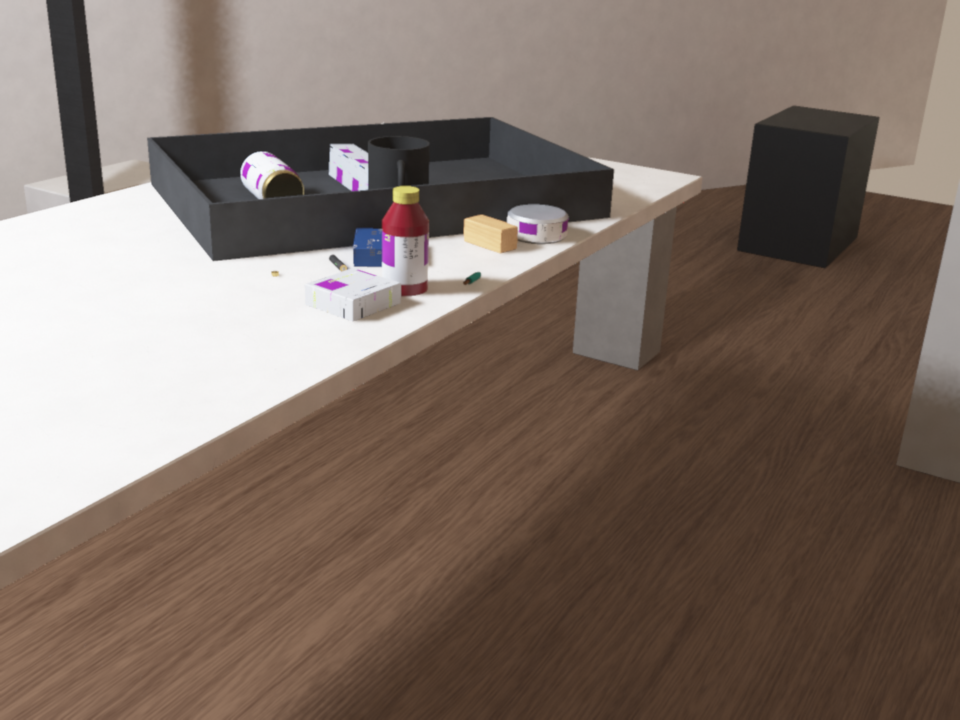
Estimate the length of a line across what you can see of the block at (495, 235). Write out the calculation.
Actual span ≈ 7.7 cm
Edges: (464, 226), (516, 242)
Apparent span = √((516 - 464)² + (242 - 226)²) = 54 px
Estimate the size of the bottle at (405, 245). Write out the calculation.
Actual span ≈ 13.0 cm
Edges: (405, 186), (405, 296)
Apparent span = 296 - 186 = 110 px
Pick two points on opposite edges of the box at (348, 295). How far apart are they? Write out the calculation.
Actual span ≈ 9.9 cm
Edges: (313, 307), (395, 281)
Apparent span = √((395 - 313)² + (307 - 281)²) = 86 px
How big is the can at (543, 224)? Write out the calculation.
Actual span ≈ 7.6 cm
Edges: (512, 224), (567, 224)
Apparent span = 567 - 512 = 55 px
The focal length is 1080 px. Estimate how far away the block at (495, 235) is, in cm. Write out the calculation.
Distance = focal length × actual span / apparent span = 1080 × 7.7 / 54 = 154.0 cm
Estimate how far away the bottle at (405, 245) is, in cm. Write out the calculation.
Distance = focal length × actual span / apparent span = 1080 × 13.0 / 110 = 127.6 cm
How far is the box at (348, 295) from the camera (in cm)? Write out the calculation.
Distance = focal length × actual span / apparent span = 1080 × 9.9 / 86 = 124.3 cm
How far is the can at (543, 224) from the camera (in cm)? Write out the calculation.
Distance = focal length × actual span / apparent span = 1080 × 7.6 / 55 = 149.2 cm
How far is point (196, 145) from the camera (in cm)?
170.0
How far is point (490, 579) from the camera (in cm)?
233.5
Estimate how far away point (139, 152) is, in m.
4.060
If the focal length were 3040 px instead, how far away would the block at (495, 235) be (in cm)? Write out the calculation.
Distance = focal length × actual span / apparent span = 3040 × 7.7 / 54 = 433.5 cm
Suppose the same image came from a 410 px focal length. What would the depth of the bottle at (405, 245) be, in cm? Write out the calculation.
Distance = focal length × actual span / apparent span = 410 × 13.0 / 110 = 48.5 cm
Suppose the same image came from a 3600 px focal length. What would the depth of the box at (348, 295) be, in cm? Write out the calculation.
Distance = focal length × actual span / apparent span = 3600 × 9.9 / 86 = 414.4 cm
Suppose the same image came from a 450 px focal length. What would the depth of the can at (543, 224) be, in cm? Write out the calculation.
Distance = focal length × actual span / apparent span = 450 × 7.6 / 55 = 62.2 cm
